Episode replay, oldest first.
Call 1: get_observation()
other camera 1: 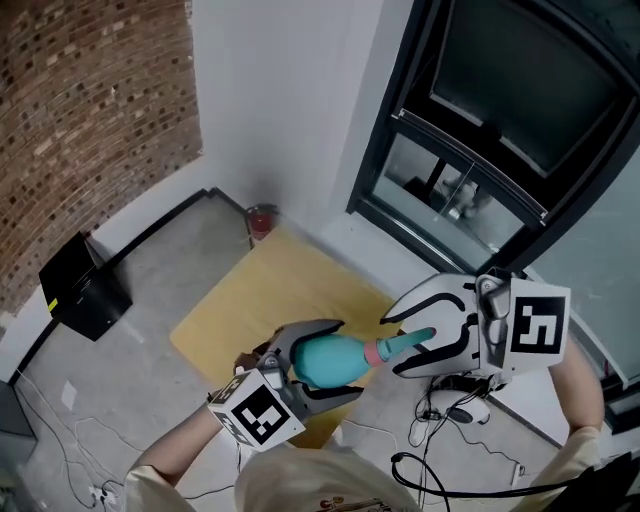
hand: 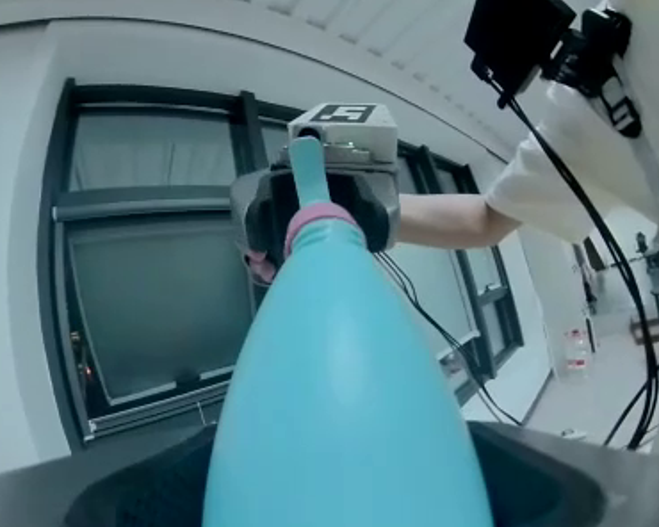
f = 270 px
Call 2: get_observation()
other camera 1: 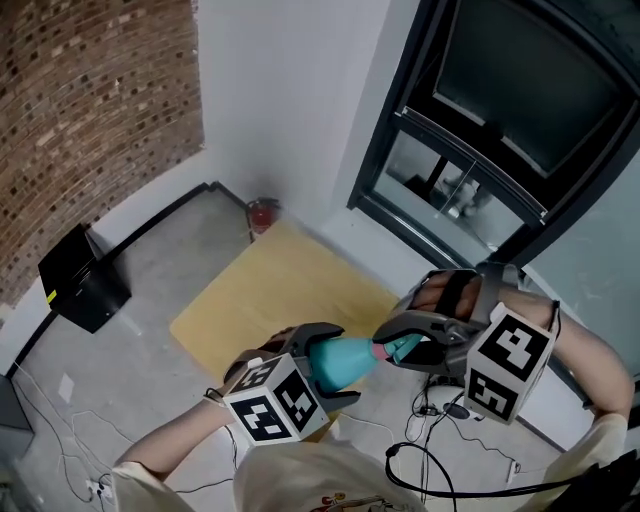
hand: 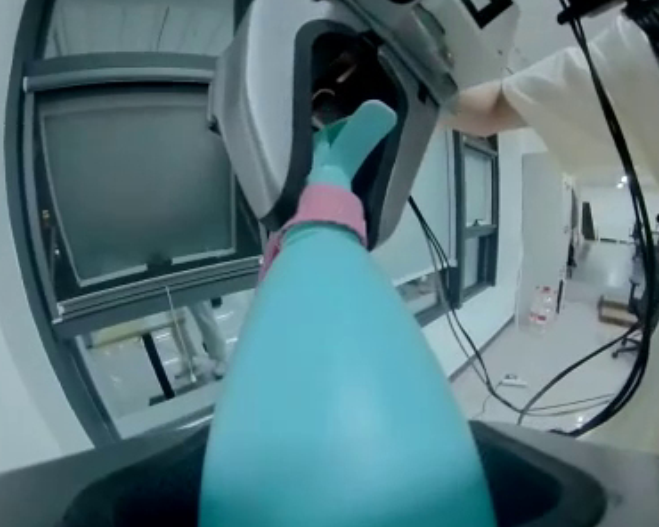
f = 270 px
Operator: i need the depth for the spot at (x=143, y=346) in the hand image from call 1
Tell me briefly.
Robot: Somewhere near 1.02 m.
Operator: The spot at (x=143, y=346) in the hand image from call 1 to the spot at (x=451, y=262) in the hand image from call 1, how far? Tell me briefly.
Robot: About 2.24 m apart.
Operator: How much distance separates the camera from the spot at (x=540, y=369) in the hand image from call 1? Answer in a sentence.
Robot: That's 2.16 m.
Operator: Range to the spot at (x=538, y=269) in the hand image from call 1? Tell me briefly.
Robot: Maybe 2.46 m.
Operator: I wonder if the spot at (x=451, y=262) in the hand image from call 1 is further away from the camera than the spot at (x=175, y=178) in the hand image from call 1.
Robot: Yes
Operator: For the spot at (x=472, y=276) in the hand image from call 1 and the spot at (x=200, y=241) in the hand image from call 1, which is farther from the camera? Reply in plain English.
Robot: The spot at (x=472, y=276) in the hand image from call 1, by depth.
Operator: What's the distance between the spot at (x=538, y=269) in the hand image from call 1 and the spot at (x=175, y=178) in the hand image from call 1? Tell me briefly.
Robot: Looks like 3.31 m.
